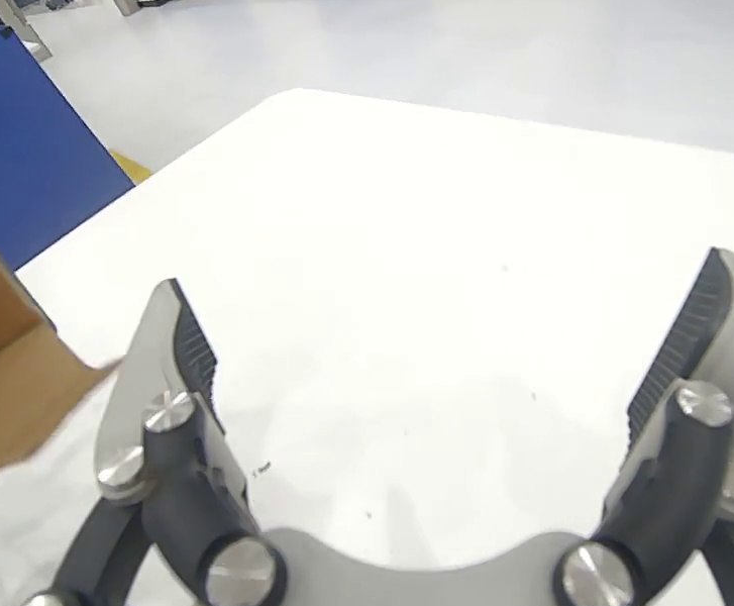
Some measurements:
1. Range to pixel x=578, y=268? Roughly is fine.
Roughly 33 centimetres from the viewpoint.
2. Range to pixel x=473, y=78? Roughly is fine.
Roughly 199 centimetres from the viewpoint.
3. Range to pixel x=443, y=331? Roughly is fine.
Roughly 33 centimetres from the viewpoint.
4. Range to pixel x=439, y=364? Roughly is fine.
Roughly 31 centimetres from the viewpoint.
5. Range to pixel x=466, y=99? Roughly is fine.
Roughly 189 centimetres from the viewpoint.
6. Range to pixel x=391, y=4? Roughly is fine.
Roughly 302 centimetres from the viewpoint.
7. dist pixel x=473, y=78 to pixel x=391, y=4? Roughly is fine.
Looks like 147 centimetres.
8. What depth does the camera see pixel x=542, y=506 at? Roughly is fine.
Approximately 24 centimetres.
